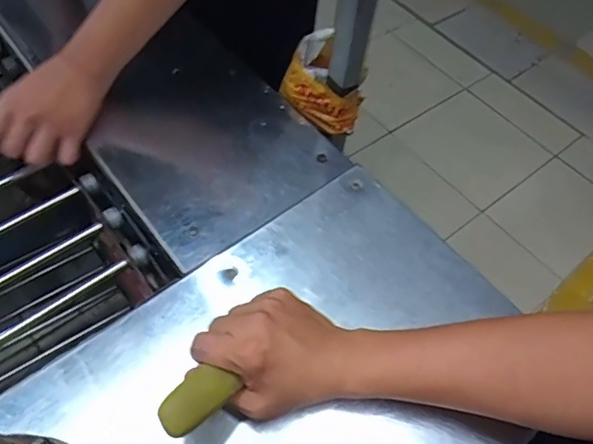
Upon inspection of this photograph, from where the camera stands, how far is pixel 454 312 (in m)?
0.460

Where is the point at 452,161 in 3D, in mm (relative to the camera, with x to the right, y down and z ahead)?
(588, -227, 1875)

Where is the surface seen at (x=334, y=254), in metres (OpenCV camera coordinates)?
(0.038, 0.032, 0.495)

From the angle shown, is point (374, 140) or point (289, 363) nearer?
point (289, 363)

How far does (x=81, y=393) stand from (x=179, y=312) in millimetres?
102

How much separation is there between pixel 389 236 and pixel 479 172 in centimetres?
147.4

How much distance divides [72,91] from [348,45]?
1.004 feet

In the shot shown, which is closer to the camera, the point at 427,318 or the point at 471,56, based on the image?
the point at 427,318

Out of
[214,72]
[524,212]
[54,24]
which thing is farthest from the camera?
[524,212]

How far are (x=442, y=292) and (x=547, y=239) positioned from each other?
129.3 centimetres

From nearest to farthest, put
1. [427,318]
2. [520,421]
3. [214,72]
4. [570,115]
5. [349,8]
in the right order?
[520,421]
[427,318]
[349,8]
[214,72]
[570,115]

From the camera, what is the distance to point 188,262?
1.604 feet

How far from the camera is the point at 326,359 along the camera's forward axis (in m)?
0.389

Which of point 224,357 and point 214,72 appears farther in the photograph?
point 214,72

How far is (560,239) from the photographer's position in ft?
5.191

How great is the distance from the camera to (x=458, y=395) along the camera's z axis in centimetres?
37.4

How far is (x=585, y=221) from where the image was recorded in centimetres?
157.6

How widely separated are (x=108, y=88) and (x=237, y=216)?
0.212 meters

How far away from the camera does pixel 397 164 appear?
5.627 ft

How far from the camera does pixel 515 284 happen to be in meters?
1.504

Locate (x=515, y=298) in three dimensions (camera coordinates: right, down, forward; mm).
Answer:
(667, 232, 1516)

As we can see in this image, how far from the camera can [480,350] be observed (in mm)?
371

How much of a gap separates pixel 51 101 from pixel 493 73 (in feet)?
5.969
